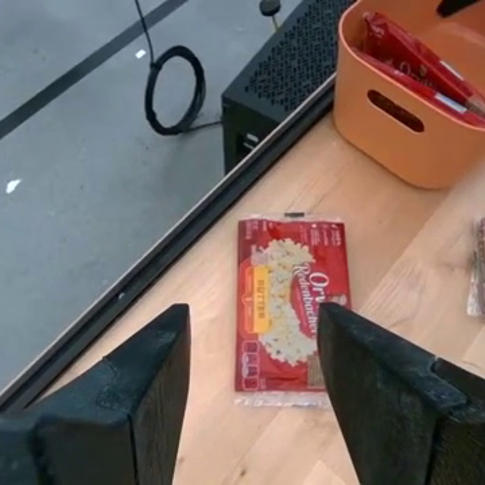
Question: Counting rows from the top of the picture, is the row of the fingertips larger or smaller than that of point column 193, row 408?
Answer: The row number is smaller for the fingertips.

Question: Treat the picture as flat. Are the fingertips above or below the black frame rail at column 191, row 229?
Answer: The fingertips appear below the black frame rail at column 191, row 229 in the picture.

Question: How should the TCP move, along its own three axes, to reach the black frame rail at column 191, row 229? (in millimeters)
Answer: The fingertips will meet the black frame rail at column 191, row 229 after a gripper-frame move of 40 millimeters to the left, 73 millimeters down and 305 millimeters forward.

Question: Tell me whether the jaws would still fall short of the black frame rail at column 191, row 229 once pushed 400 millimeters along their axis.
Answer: No.

